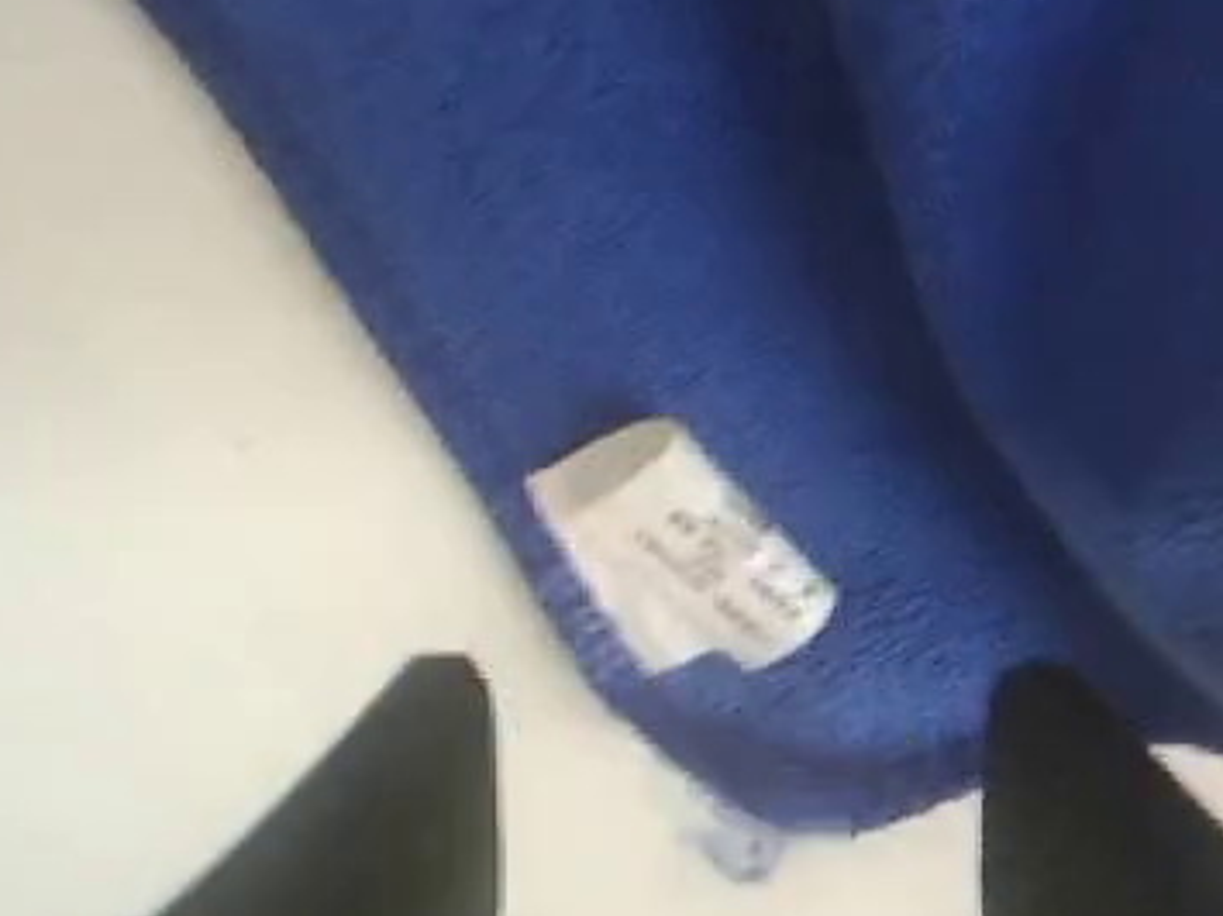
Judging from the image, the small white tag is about 28 millimetres long.
